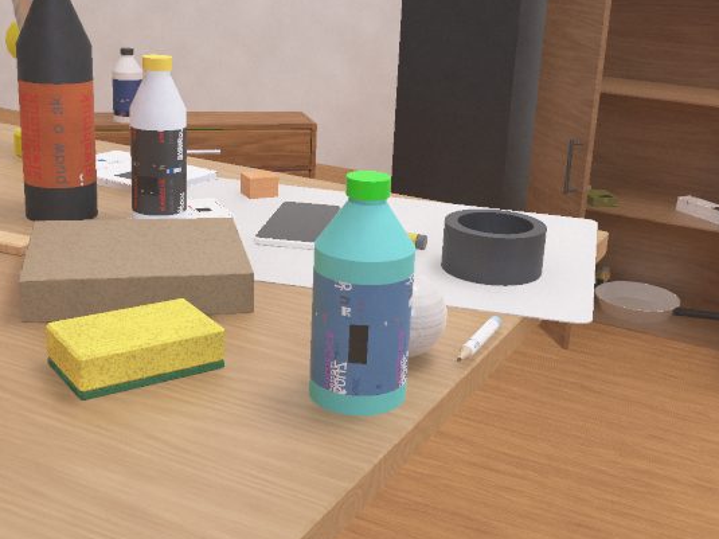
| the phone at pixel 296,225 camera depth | 1059 mm. |
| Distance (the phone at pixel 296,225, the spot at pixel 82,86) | 266 mm. |
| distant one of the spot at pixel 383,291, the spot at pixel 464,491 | The spot at pixel 464,491. |
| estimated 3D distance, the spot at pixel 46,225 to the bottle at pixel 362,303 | 410 mm. |
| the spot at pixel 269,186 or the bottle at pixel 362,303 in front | The bottle at pixel 362,303. |
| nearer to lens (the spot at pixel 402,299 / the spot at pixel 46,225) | The spot at pixel 402,299. |
